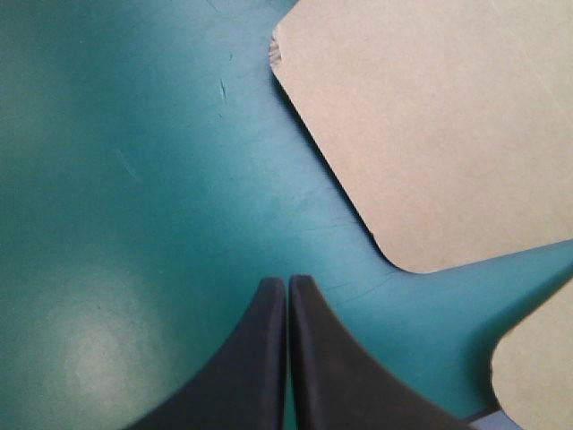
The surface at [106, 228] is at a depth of 18 centimeters.
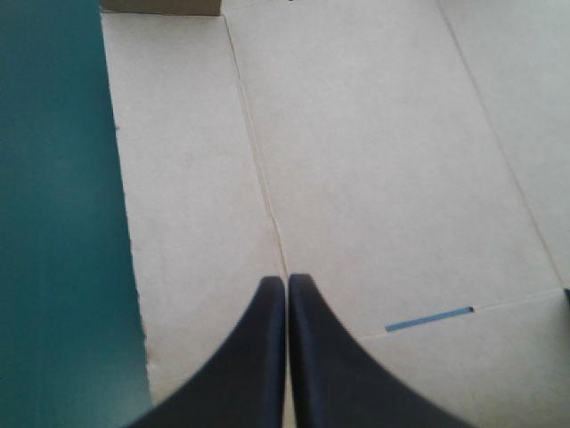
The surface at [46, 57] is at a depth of 38 centimeters.
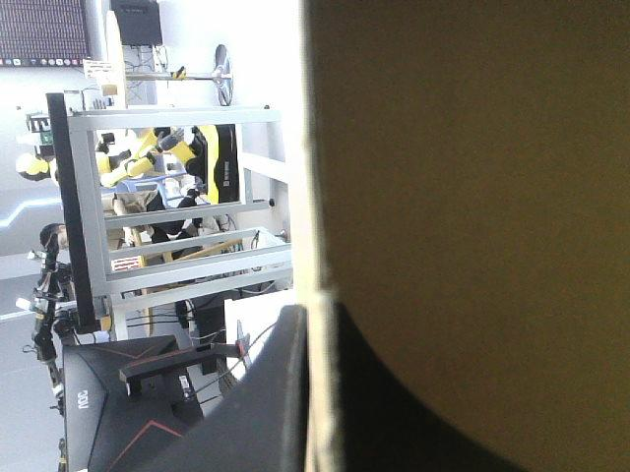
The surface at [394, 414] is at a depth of 7 centimeters.
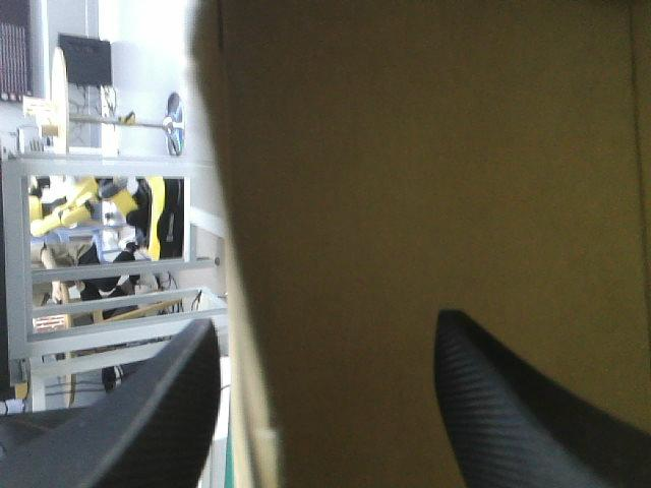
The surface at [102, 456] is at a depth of 7 centimeters.
